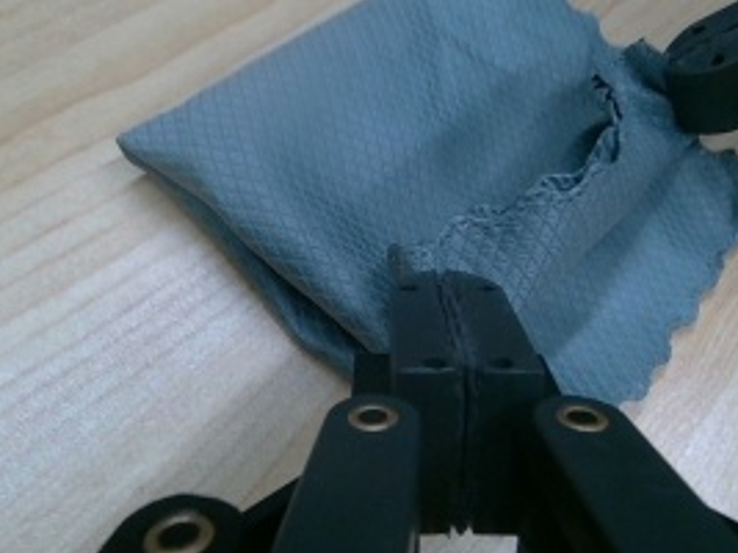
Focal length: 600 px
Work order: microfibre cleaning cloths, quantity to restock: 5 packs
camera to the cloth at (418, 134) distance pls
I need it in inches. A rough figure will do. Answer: 6 inches.
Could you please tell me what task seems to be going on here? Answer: Folding or handling a cloth
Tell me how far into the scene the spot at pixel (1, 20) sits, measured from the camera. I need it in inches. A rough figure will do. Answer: 6 inches.
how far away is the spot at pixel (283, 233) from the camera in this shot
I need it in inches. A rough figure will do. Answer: 4 inches.
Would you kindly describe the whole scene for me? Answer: A blue-grey textured cloth with zigzag edges lies partly folded on a pale wood-grain surface. A black gripper with its jaws together reaches in from the bottom of the view, over the cloth's near edge. Part of another black object is visible at the upper right, by the cloth.
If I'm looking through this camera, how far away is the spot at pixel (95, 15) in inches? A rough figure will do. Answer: 6 inches.
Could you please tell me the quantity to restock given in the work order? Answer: 5 packs
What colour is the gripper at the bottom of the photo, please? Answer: The gripper is black.
